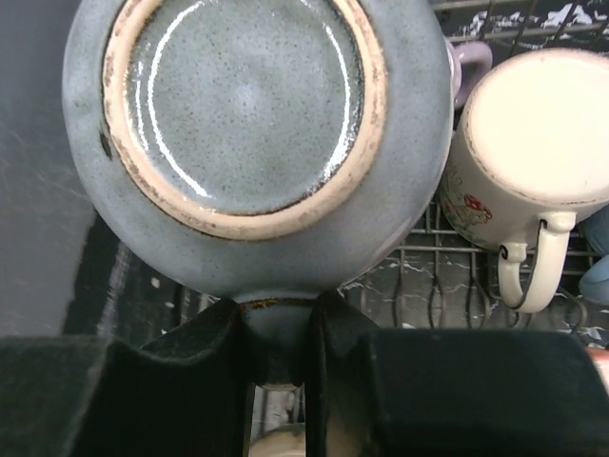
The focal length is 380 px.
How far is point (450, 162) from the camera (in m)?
0.25
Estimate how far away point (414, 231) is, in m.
0.32
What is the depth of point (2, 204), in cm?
44.5
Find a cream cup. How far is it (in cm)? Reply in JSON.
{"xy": [533, 143], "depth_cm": 20.8}
